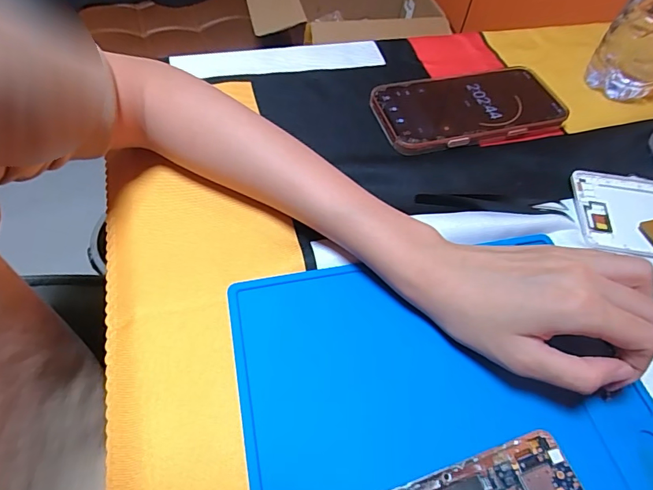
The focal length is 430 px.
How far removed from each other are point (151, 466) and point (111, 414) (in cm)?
4.2

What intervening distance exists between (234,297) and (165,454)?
9.2 centimetres

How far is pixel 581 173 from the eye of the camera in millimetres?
343

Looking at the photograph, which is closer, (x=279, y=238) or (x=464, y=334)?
(x=464, y=334)

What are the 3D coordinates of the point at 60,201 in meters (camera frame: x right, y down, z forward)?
(-0.695, -0.114, 1.129)

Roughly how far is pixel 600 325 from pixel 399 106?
240 millimetres

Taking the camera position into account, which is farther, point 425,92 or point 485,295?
point 425,92

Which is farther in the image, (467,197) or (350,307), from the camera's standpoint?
(467,197)

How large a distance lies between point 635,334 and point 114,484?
26.6 cm

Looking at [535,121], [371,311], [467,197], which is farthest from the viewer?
[535,121]

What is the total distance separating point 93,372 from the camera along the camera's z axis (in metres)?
0.336

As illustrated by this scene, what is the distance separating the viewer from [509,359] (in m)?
0.227

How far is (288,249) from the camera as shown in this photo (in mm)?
292

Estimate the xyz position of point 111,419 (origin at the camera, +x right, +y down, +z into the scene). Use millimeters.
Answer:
(-116, 94, 234)

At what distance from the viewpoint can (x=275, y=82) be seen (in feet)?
1.343

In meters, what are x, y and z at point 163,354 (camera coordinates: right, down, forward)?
(-0.093, 0.062, 0.246)

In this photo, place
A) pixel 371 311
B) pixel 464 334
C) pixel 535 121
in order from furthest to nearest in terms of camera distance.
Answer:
pixel 535 121 > pixel 371 311 > pixel 464 334

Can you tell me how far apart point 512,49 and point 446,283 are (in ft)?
1.150

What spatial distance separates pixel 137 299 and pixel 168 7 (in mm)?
1074

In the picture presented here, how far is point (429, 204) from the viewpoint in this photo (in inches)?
12.47

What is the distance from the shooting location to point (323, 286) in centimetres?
27.8

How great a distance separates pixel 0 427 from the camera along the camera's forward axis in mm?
275

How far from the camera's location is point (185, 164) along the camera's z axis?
1.027 feet
